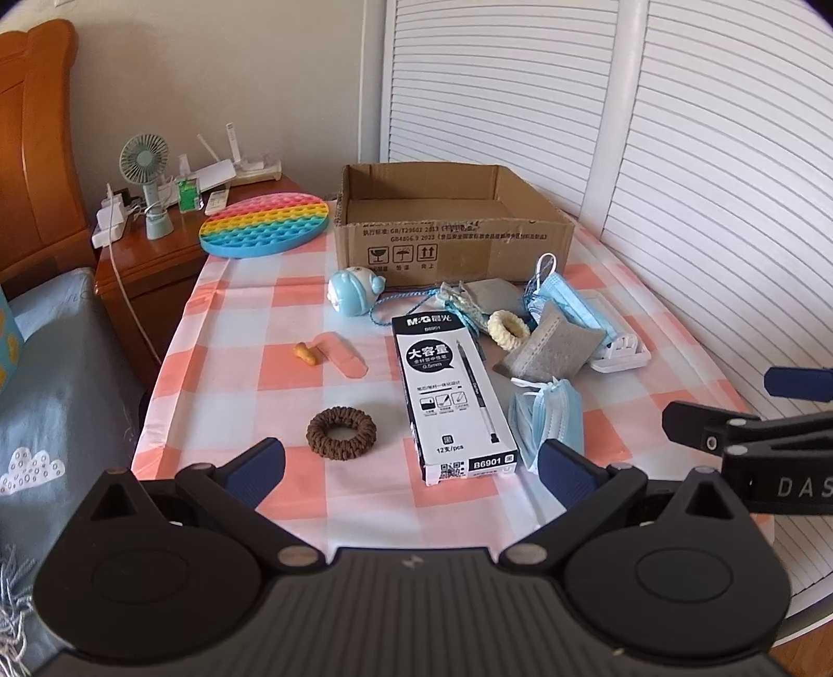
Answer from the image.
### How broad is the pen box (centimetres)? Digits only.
6.5

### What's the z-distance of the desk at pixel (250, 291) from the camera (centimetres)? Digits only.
39.5

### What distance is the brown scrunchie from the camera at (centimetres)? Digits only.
27.1

